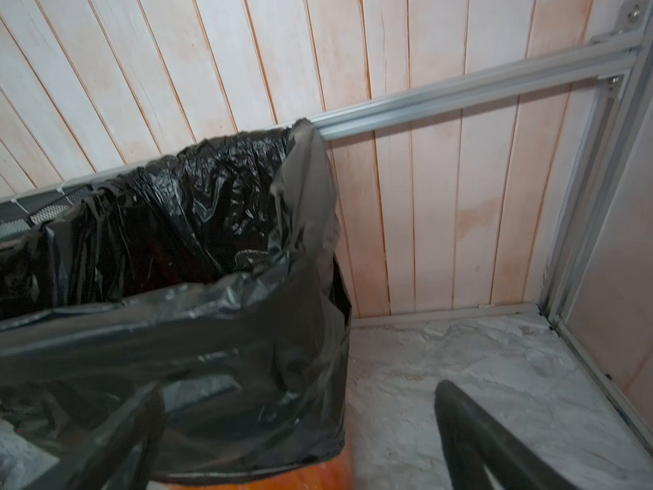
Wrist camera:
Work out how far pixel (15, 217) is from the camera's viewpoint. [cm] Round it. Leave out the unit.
44

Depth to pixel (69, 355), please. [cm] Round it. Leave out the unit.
12

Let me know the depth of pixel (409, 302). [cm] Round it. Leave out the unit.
59

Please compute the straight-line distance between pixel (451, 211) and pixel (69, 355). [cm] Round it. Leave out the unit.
50

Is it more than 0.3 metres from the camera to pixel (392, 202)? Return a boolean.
true

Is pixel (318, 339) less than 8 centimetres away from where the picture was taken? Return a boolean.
false

